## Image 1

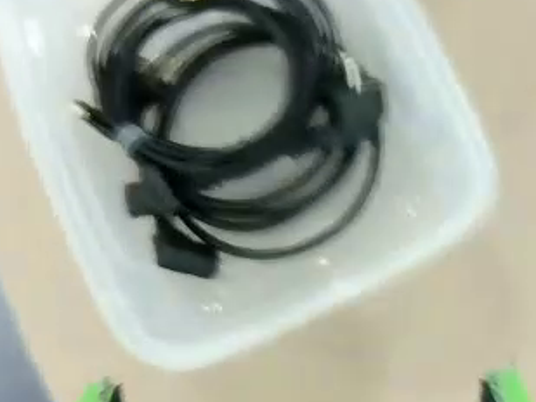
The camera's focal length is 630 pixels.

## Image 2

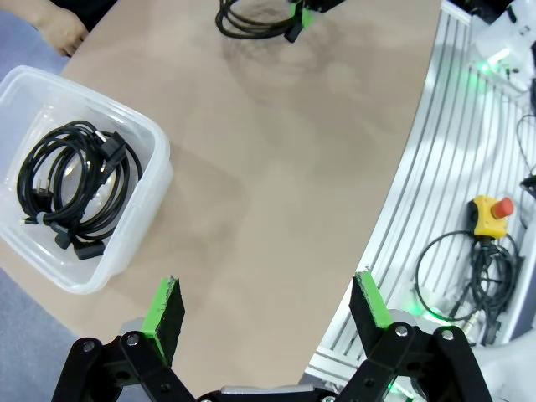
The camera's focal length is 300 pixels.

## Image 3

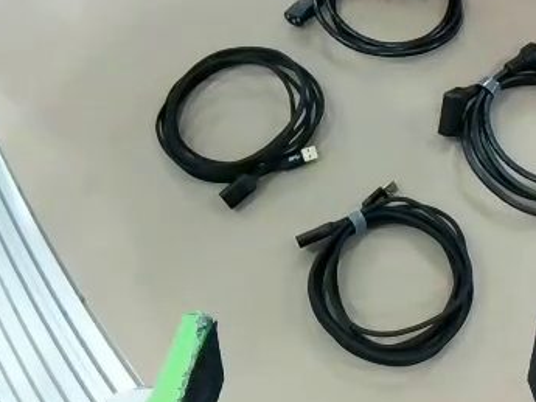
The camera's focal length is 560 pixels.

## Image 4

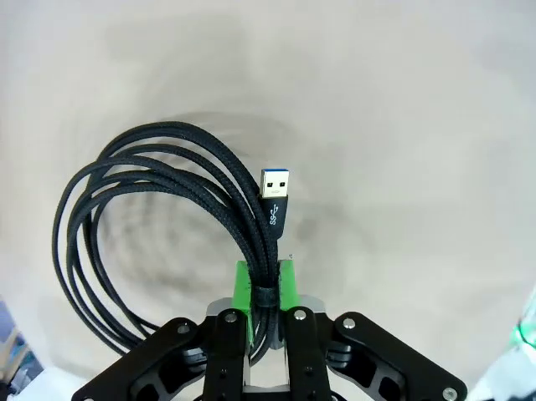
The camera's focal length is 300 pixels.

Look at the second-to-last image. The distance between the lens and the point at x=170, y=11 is 615 mm.
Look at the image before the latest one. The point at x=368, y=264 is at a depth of 451 mm.
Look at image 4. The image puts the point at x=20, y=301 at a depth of 276 mm.
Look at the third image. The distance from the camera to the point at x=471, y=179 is 462 mm.
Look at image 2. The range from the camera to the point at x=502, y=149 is 588 mm.
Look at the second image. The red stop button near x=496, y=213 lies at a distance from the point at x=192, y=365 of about 606 mm.
